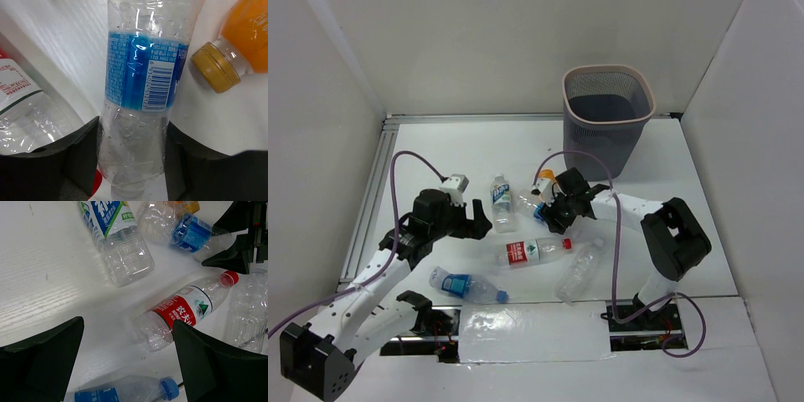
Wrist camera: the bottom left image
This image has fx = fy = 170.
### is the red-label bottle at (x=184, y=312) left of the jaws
no

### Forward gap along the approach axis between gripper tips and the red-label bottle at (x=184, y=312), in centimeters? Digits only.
7

